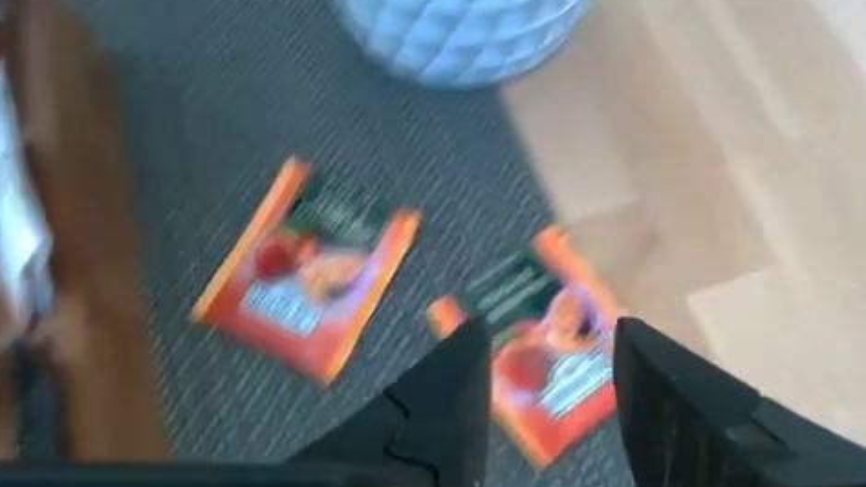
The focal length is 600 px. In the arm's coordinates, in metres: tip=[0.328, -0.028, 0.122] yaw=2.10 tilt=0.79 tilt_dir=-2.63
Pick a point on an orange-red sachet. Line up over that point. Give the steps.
Orange-red sachet: at (539, 345)
Where the gripper would land: (522, 448)
Gap right in the image ≈ 0.007 m
Gap up in the image ≈ 0.040 m
Image right, in the arm's axes = (cos(yaw), sin(yaw)) = (cos(2.10), sin(2.10)) = (-0.505, 0.863)
Image up, in the arm's axes = (-sin(yaw), cos(yaw)) = (-0.863, -0.505)
Move = gap right × image right + gap up × image up = 0.007 × (-0.505, 0.863) + 0.040 × (-0.863, -0.505) = (-0.038, -0.014) m
Target = tip + move = (0.328, -0.028) + (-0.038, -0.014) = (0.290, -0.042) m
Distance to move = √((-0.038)² + (-0.014)²) = 0.040 m
Lined up already (within 0.02 m)? 0.040 ≥ 0.02, so no
